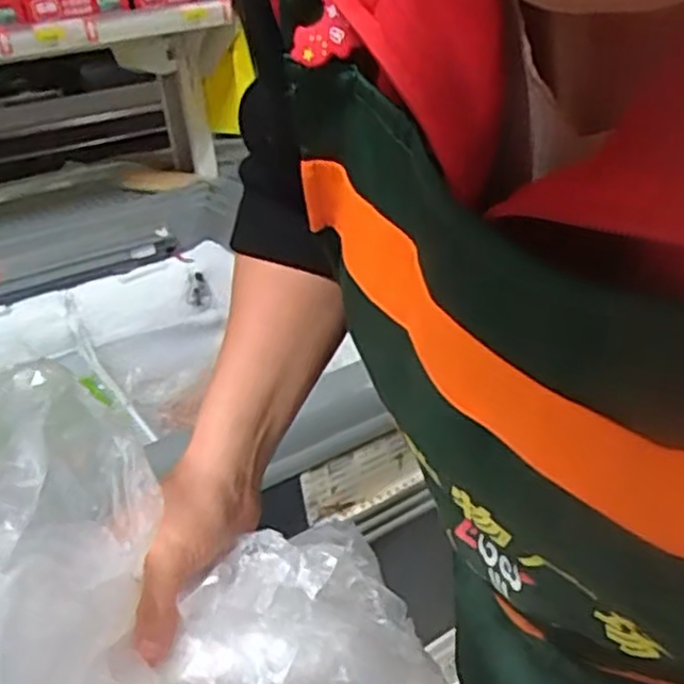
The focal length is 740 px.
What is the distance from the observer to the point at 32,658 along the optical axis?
295 millimetres

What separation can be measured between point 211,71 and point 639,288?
133.1 cm

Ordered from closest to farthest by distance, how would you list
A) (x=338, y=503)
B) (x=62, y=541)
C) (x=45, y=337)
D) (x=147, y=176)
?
(x=62, y=541)
(x=338, y=503)
(x=45, y=337)
(x=147, y=176)

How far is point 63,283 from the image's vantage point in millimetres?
1330

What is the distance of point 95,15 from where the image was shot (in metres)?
1.109

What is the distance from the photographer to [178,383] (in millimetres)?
1395

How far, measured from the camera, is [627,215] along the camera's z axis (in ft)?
0.539

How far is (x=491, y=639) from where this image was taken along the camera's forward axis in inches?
23.60

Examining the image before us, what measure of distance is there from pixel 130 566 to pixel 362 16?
265 millimetres

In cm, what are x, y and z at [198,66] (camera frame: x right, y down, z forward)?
(-26.5, -51.0, 136.2)

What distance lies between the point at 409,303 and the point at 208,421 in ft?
0.640

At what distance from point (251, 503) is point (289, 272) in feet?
0.474

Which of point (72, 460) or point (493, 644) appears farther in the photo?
point (493, 644)

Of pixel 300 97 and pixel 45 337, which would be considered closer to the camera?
pixel 300 97

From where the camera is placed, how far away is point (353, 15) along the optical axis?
0.765 ft

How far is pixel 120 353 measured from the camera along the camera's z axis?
4.511 ft

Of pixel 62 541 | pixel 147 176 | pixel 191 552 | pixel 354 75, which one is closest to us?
pixel 354 75

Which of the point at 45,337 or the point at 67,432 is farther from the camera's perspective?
the point at 45,337

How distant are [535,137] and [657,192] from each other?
8.9 centimetres

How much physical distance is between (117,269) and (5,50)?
1.400 ft

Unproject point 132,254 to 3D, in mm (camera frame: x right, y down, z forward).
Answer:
(-389, -164, 1378)

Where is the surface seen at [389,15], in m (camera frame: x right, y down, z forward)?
(0.015, -0.100, 0.224)

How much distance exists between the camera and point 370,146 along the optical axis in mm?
283
